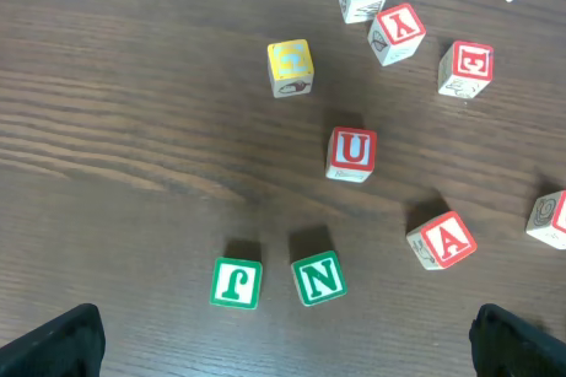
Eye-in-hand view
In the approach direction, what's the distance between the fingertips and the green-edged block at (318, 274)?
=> 0.136 m
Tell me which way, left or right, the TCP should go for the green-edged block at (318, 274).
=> Right
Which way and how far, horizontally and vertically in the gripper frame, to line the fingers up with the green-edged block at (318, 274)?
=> 0.023 m to the right; 0.092 m down
